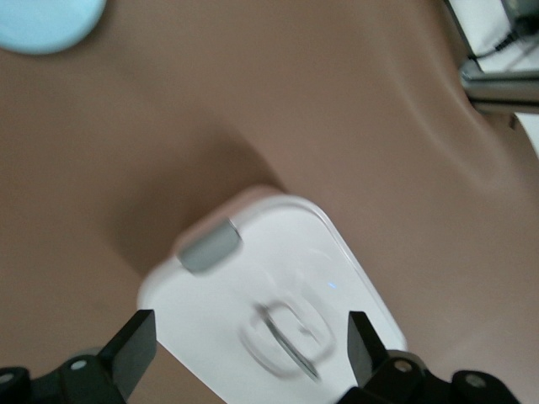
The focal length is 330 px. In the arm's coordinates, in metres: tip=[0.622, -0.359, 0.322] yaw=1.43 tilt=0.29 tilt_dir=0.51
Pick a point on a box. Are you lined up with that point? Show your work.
Box: at (252, 253)
Going straight down, the gripper lands at: (223, 179)
Gap right in the picture ≈ 0.021 m
Gap up in the picture ≈ -0.046 m
Picture right, in the arm's axes = (cos(yaw), sin(yaw)) = (cos(1.43), sin(1.43)) = (0.140, 0.990)
Picture up, in the arm's axes = (-sin(yaw), cos(yaw)) = (-0.990, 0.140)
Move = gap right × picture right + gap up × picture up = 0.021 × (0.140, 0.990) + (-0.046) × (-0.990, 0.140) = (0.048, 0.014) m
Target = tip + move = (0.622, -0.359) + (0.048, 0.014) = (0.670, -0.345) m
Distance to move = √(0.048² + 0.014²) = 0.050 m
Lined up (within 0.02 m)? 0.050 ≥ 0.02, so no
